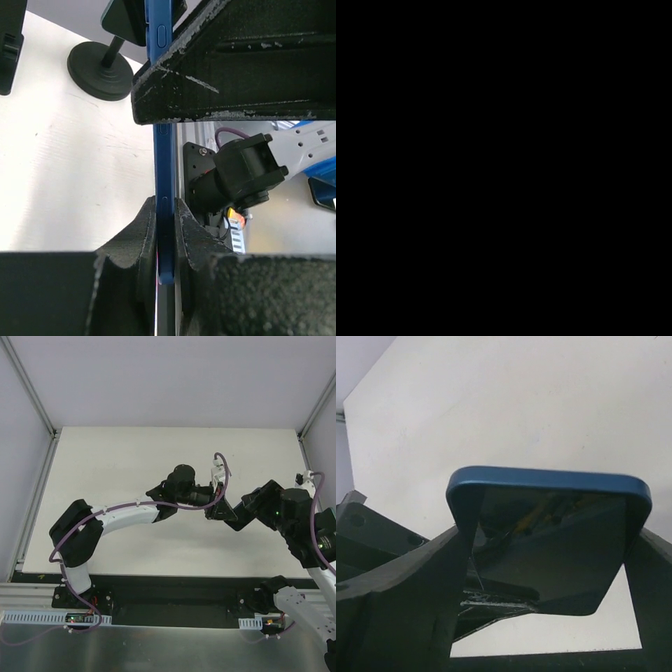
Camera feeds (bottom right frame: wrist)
Tell me the distance from the camera to the phone at column 551, row 485. (Unit: centimetres) Return JSON.

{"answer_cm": 10.3}

